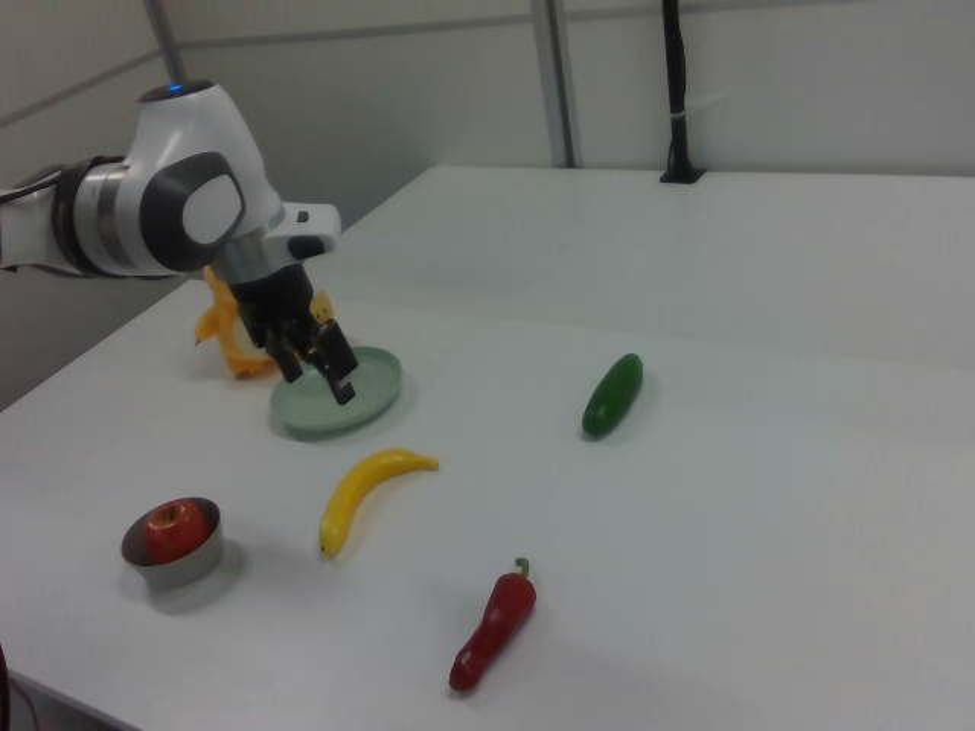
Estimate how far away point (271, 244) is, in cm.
85.6
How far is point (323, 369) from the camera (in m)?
0.938
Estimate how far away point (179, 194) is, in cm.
74.3
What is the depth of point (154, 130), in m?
0.768
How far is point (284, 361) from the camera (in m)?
1.016
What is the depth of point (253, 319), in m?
0.910
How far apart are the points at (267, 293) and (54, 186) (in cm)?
20.5
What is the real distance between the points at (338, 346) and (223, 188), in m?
0.205
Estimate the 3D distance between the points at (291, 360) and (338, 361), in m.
0.099
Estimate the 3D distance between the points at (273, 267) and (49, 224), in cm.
19.3
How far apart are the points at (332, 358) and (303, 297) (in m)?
0.067
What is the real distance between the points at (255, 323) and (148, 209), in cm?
20.2
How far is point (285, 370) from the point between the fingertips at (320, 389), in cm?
4.8
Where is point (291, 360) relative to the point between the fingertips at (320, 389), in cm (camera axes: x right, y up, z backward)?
-3.5, 3.2, -1.7
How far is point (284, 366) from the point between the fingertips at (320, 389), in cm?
5.0
